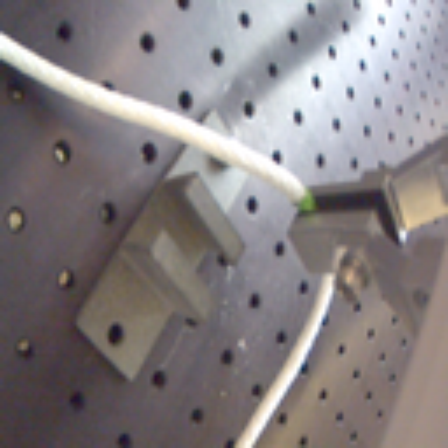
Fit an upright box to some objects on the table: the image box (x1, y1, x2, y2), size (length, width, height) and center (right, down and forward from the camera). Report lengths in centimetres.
gray metal bracket: [77, 175, 242, 378], [5.4, 3.0, 2.9], [-2.4, 1.7, 13.2] cm

